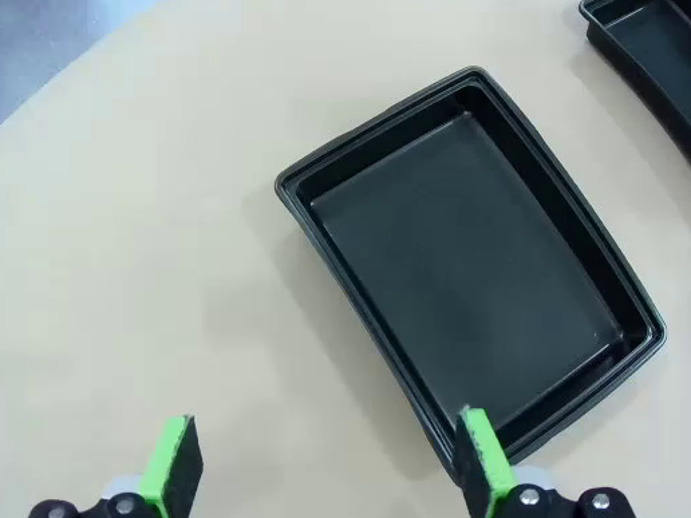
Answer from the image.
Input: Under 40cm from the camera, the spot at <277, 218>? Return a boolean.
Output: true
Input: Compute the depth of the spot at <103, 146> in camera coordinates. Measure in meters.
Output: Close to 0.301m.
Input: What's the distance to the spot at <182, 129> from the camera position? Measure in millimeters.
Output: It's about 297mm away.
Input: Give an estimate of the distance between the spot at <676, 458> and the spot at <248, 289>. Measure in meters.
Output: They're about 0.284m apart.
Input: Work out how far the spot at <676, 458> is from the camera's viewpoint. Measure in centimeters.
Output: Looks like 22.9cm.
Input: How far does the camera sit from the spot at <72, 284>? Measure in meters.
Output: 0.281m, roughly.
